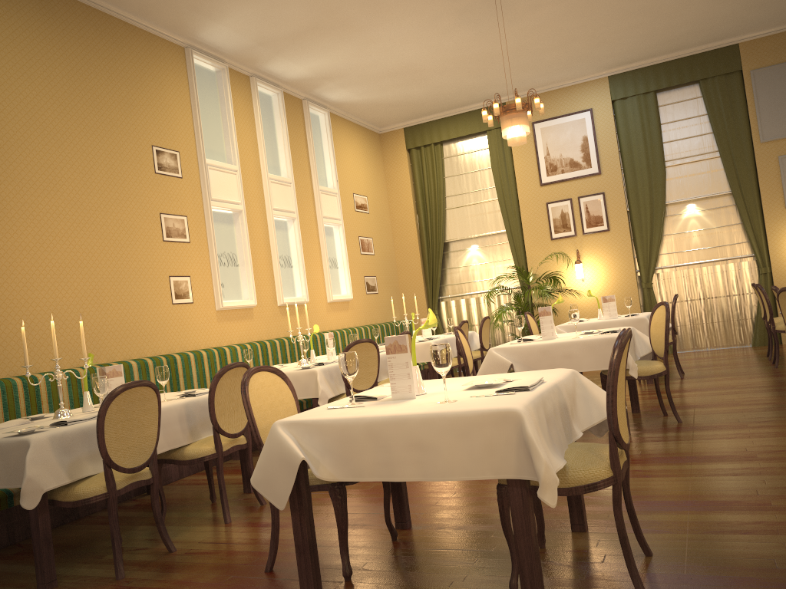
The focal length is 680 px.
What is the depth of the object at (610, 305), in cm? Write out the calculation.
Edge pixels: (608, 295), (611, 318)
Physical size ~ 28.0 cm
Size in the image = sqrt((611 - 608)**2 + (318 - 295)**2) = 23 px
Distance = focal length * physical size / size in the image = 680 * 28.0 / 23 = 827.8 cm
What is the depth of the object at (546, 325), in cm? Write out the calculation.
Edge pixels: (544, 306), (549, 339)
Physical size ~ 28.2 cm
Size in the image = sqrt((549 - 544)**2 + (339 - 306)**2) = 33 px
Distance = focal length * physical size / size in the image = 680 * 28.2 / 33 = 581.1 cm
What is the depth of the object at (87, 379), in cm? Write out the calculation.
Edge pixels: (90, 353), (87, 411)
Physical size ~ 38.1 cm
Size in the image = sqrt((90 - 87)**2 + (411 - 353)**2) = 58 px
Distance = focal length * physical size / size in the image = 680 * 38.1 / 58 = 446.7 cm
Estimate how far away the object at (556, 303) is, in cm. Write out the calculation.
Edge pixels: (561, 294), (554, 335)
Physical size ~ 35.4 cm
Size in the image = sqrt((561 - 554)**2 + (335 - 294)**2) = 42 px
Distance = focal length * physical size / size in the image = 680 * 35.4 / 42 = 573.1 cm
